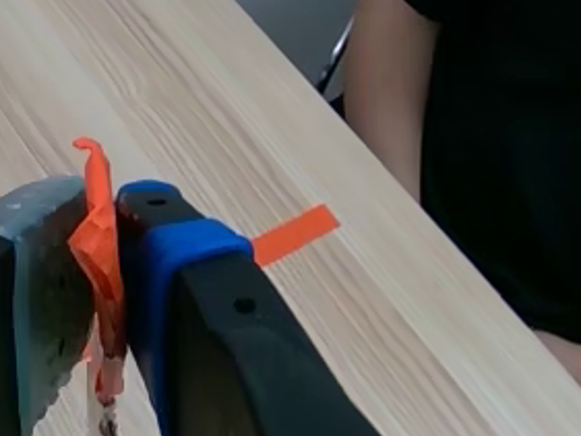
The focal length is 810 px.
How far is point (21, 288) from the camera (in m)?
0.105
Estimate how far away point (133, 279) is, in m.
0.114
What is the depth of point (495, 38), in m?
0.686
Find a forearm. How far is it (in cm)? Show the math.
Position in the image: (391, 42)
Opposite edges: (346, 81), (427, 89)
Size in the image = √((427 - 346)² + (89 - 81)²) = 81 px
Real size ≈ 7.3 cm
Depth = focal length × real size / size in the image = 810 × 7.3 / 81 = 73.0 cm
